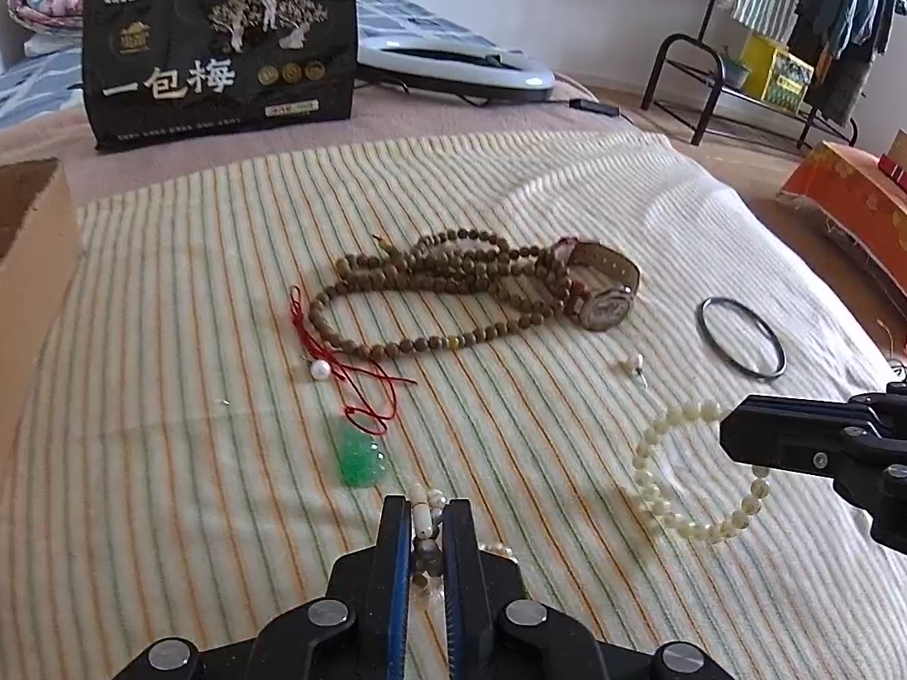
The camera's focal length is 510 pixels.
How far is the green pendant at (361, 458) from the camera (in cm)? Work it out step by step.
True span ≈ 2.4 cm
Endpoints: (356, 427), (366, 487)
Span in the image = √((366 − 356)² + (487 − 427)²) = 61 px
Distance from the camera = focal length × true span / span in the image = 510 × 2.4 / 61 = 20.1 cm
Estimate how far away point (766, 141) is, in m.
1.901
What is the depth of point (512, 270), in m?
0.256
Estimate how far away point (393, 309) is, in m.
0.249
